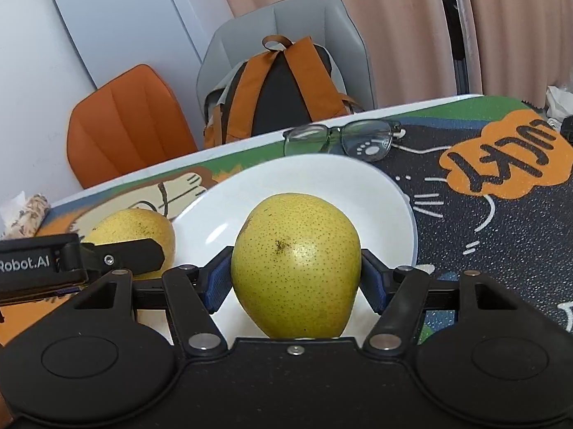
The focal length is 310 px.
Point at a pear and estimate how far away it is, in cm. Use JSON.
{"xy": [297, 248], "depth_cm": 10.8}
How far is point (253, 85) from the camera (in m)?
0.67
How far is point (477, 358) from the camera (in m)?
0.04
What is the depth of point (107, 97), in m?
0.96
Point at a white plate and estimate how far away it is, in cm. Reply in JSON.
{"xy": [379, 211], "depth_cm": 20.5}
